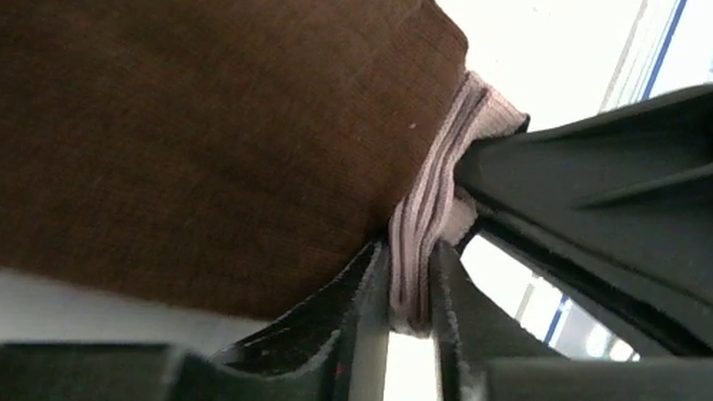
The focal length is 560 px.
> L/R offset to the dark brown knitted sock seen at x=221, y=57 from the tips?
left: 2.8 cm
